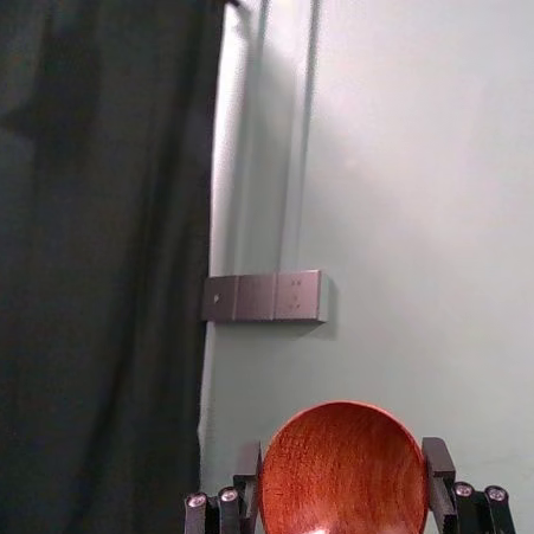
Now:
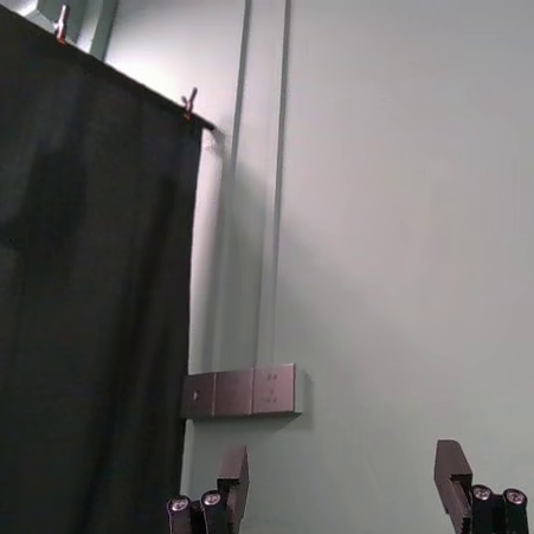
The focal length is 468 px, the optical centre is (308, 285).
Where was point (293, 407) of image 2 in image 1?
[316, 315]
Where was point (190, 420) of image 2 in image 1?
[211, 323]
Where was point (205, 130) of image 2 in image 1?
[229, 6]
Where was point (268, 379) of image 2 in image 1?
[291, 285]
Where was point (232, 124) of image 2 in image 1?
[259, 2]
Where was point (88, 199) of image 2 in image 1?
[100, 82]
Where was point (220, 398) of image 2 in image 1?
[242, 302]
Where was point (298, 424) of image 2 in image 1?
[322, 332]
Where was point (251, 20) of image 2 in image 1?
out of view
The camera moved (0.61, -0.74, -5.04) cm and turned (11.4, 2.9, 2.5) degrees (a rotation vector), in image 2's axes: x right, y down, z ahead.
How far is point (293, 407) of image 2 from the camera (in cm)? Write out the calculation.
Match in image 1: (316, 315)
Lens distortion: small
With the camera's turn undone = (316, 315) rotated by (-11.4, -2.9, -2.5) degrees = (296, 411)
Parallax in y = 411 − 407 = 4 px, too small to triangulate
Depth ≈ 80.1 cm
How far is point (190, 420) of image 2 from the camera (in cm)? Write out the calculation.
Match in image 1: (211, 323)
Lens distortion: small
With the camera's turn undone = (211, 323) rotated by (-11.4, -2.9, -2.5) degrees = (186, 426)
Parallax in y = 426 − 420 = 6 px, too small to triangulate
Depth ≈ 92.5 cm
